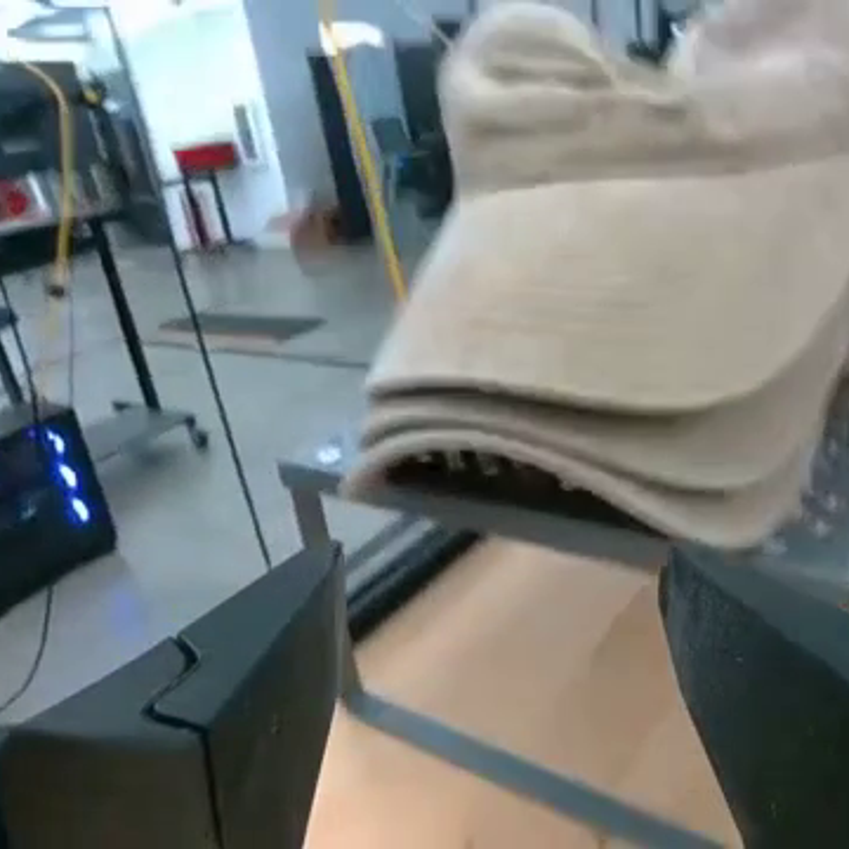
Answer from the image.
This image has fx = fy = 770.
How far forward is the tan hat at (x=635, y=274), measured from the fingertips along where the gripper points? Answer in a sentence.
The forward offset of the tan hat at (x=635, y=274) from the gripper's fingertips along the gripper's pointing direction is 9.7 cm.
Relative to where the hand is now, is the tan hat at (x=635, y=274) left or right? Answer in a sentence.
The tan hat at (x=635, y=274) lies to the gripper's right.
